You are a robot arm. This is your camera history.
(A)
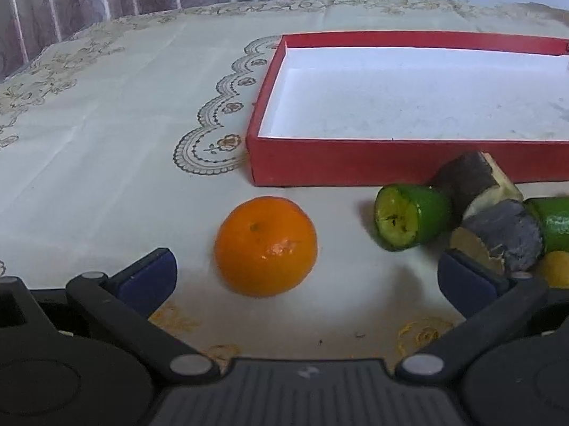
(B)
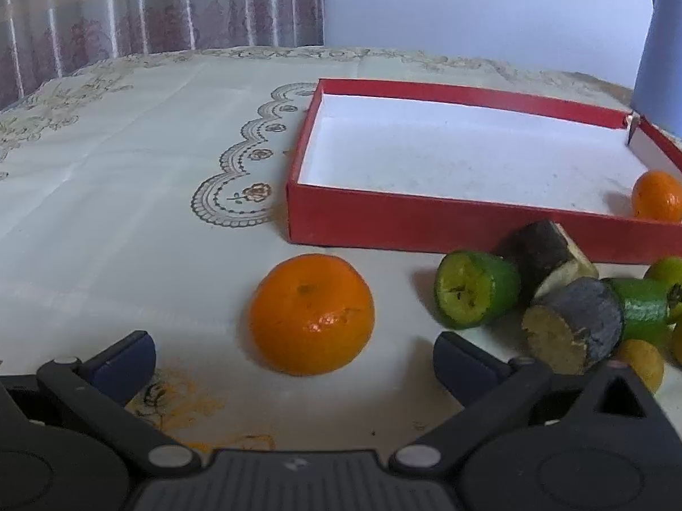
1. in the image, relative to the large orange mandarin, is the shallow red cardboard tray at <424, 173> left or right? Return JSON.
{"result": "right"}
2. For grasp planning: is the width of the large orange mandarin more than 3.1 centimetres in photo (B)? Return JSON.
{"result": true}
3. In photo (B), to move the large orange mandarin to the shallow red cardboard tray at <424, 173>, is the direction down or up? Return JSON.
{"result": "up"}
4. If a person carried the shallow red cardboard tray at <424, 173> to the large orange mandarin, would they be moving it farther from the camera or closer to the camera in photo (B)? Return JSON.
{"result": "closer"}
